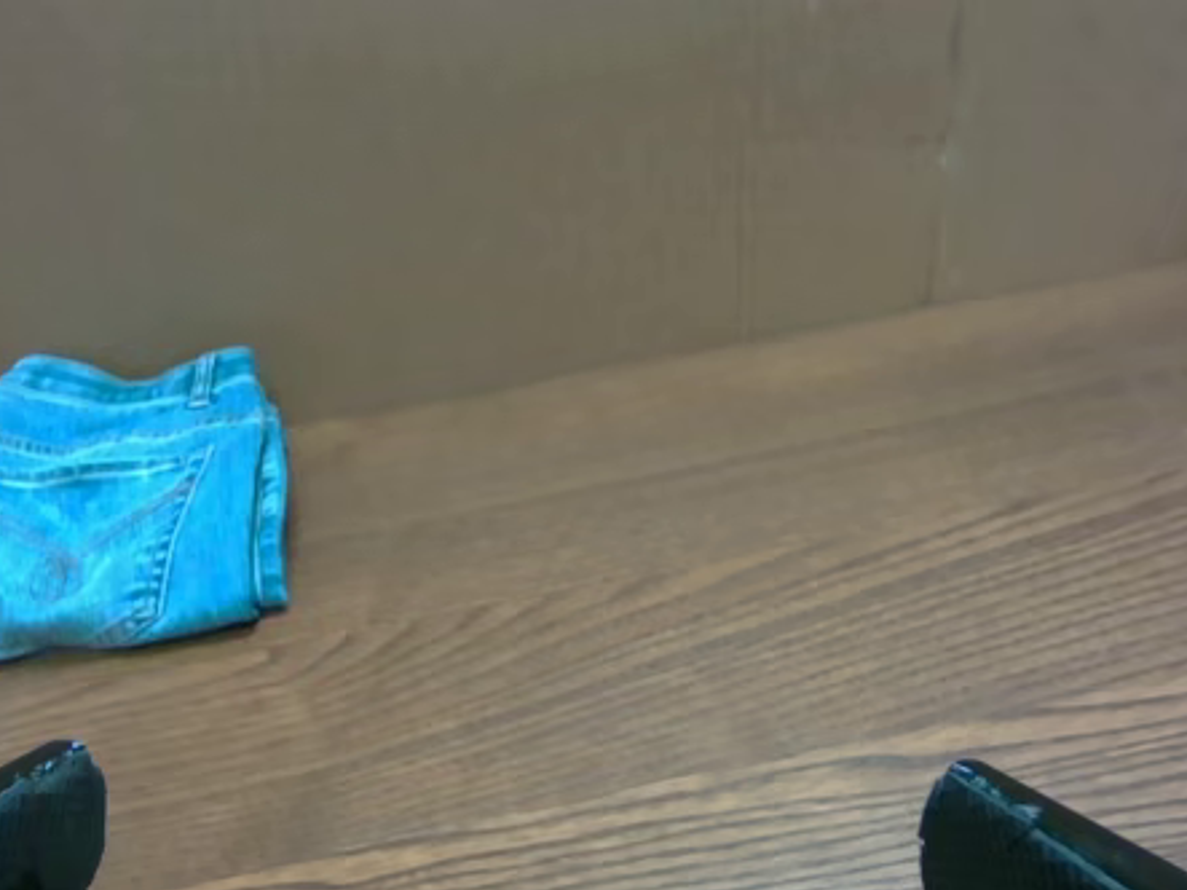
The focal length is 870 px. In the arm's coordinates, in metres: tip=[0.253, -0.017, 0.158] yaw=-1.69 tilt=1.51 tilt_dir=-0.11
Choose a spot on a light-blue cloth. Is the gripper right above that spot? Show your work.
Light-blue cloth: at (79, 524)
Spot straight below the gripper: below the picture
Offset right in the picture ≈ -0.253 m
Offset up in the picture ≈ 0.317 m
Picture right, in the arm's axes = (cos(yaw), sin(yaw)) = (cos(-1.69), sin(-1.69)) = (-0.119, -0.993)
Picture up, in the arm's axes = (-sin(yaw), cos(yaw)) = (0.993, -0.119)
Move = offset right * picture right + offset up * picture up = -0.253 * (-0.119, -0.993) + 0.317 * (0.993, -0.119) = (0.345, 0.214) m
New position = tip + move = (0.253, -0.017) + (0.345, 0.214) = (0.598, 0.197) m
Distance to move = sqrt(0.345^2 + 0.214^2) = 0.406 m
Lined up (within 0.02 m)? 0.406 >= 0.02, so no
